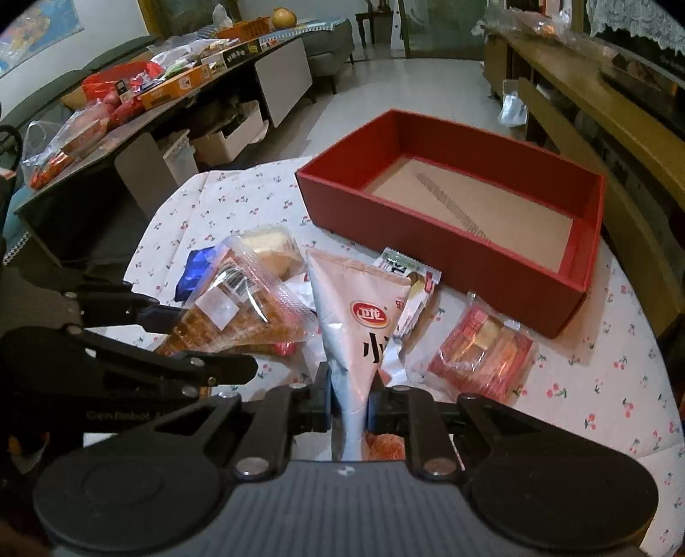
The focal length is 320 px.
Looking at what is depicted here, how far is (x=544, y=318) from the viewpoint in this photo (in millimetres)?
217

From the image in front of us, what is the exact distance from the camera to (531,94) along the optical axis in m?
0.522

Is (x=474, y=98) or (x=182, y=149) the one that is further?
(x=474, y=98)

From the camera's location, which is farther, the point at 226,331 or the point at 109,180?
the point at 109,180

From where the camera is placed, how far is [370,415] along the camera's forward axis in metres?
0.091

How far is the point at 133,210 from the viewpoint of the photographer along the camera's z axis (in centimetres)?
50.1

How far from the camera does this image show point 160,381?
10.9 centimetres

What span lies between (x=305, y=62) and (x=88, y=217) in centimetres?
122.2

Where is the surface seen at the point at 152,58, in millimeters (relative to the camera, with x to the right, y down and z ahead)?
(-761, -943, 805)

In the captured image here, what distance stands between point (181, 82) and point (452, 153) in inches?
24.79

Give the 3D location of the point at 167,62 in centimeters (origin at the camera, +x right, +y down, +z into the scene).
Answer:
(-70.2, -92.7, 84.7)

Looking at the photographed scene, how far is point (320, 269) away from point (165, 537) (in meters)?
0.105

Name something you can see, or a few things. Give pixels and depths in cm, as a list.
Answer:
- brown pack (233,317): 17.9 cm
- bun (272,247): 27.9 cm
- pouch (355,326): 11.6 cm
- pink pack (482,354): 21.1 cm
- box (450,253): 24.4 cm

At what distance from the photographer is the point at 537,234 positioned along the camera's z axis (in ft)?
0.964

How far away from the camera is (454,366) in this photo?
0.207 m

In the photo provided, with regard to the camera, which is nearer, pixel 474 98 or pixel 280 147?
pixel 280 147

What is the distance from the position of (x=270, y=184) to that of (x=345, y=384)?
39.0 cm

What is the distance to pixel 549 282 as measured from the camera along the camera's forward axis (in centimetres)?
19.0
